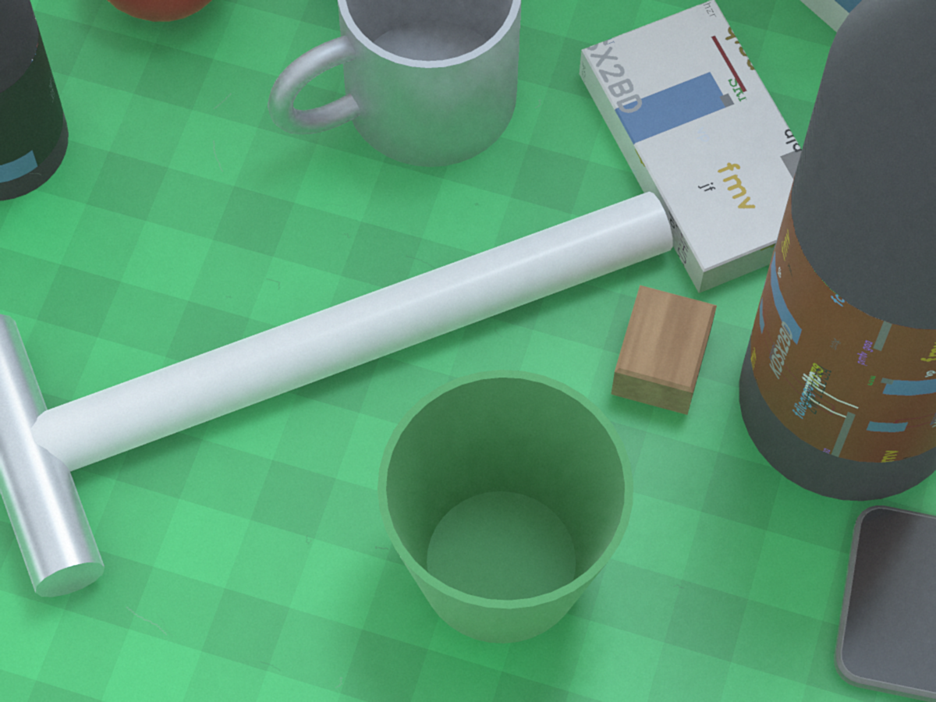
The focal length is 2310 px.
[INFO] distance from camera to the hammer at 272,371: 34.9 inches
[INFO] spatial distance the hammer at 272,371 to the cup at 505,500: 4.0 inches
[INFO] distance camera to the mug at 409,91: 35.3 inches
[INFO] the surface at 18,23 z-depth: 34.1 inches
[INFO] lens-to-surface at 473,563 distance: 34.4 inches
[INFO] measured depth of the box at 698,137: 36.8 inches
